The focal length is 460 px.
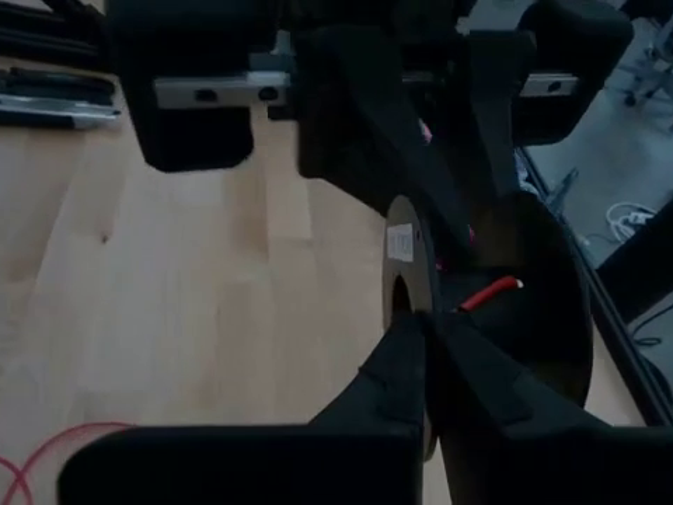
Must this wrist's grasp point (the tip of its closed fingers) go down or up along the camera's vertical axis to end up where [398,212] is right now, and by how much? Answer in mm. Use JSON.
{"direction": "up", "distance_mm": 31}

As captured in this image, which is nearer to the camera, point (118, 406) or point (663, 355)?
point (118, 406)

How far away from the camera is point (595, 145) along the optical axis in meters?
2.377

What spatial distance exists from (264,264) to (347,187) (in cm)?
24.5

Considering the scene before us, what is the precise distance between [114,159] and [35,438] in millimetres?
259

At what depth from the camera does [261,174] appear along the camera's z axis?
0.488 meters

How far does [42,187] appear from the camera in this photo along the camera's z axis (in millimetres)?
416

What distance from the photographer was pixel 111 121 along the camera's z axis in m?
0.478

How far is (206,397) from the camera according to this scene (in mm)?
333

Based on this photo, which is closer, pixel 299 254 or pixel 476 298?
pixel 476 298

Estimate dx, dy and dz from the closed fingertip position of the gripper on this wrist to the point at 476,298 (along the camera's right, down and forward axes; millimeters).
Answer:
(18, -6, 20)

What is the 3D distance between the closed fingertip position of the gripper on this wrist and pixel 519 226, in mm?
55

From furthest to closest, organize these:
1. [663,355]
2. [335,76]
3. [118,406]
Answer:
[663,355]
[118,406]
[335,76]

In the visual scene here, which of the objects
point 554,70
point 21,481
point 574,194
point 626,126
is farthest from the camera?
point 626,126

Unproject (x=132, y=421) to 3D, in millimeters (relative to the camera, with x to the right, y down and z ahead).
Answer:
(-134, 112, 313)

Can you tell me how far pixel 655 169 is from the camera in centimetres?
237.2

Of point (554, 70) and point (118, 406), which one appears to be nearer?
point (554, 70)

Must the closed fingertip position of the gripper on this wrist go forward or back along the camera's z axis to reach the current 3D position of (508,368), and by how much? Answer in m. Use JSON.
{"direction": "back", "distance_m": 0.035}

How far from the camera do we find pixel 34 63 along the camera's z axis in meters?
0.515

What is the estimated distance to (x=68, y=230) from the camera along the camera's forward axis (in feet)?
1.295

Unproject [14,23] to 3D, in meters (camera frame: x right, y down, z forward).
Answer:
(-0.344, -0.247, 0.526)

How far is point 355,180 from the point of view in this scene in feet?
0.587

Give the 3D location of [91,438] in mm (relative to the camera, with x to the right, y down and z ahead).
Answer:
(-154, 118, 302)

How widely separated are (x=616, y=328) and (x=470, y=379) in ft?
1.527

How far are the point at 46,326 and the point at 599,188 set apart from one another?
234.0 centimetres

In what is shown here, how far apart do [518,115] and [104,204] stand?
1.177 ft

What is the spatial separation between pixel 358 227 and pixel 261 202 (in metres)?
0.100
